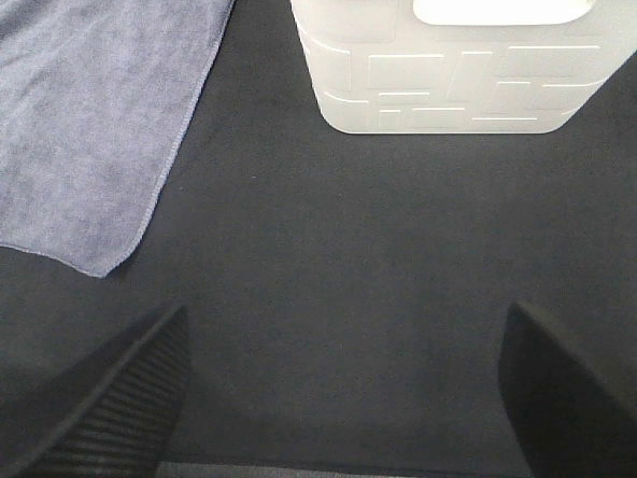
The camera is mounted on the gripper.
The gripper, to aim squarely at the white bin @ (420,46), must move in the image up.
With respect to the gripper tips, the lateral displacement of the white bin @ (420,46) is 5.0 centimetres right.
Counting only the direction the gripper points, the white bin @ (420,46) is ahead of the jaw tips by 22.8 centimetres.
